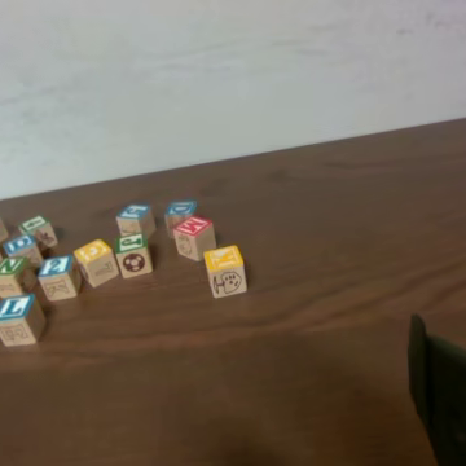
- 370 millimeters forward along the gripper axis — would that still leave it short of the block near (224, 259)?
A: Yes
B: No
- B: No
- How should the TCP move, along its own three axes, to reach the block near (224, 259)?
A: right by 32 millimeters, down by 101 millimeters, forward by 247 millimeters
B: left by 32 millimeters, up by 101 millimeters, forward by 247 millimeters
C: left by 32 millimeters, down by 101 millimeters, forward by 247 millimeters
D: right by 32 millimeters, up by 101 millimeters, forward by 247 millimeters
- A: right by 32 millimeters, down by 101 millimeters, forward by 247 millimeters
